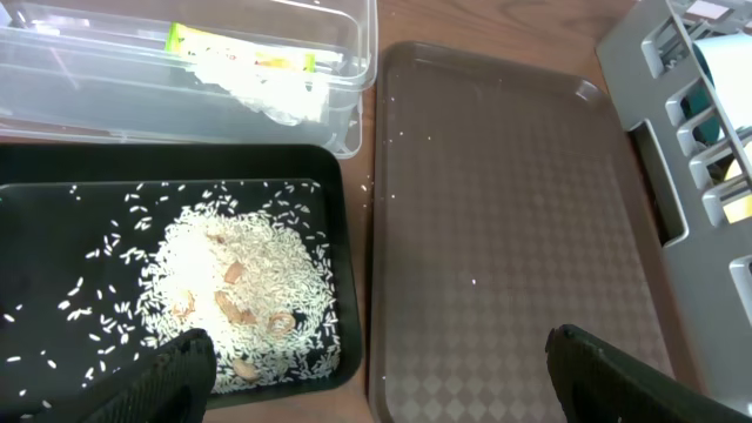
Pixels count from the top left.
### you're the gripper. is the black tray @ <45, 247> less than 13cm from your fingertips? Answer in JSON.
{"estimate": false}

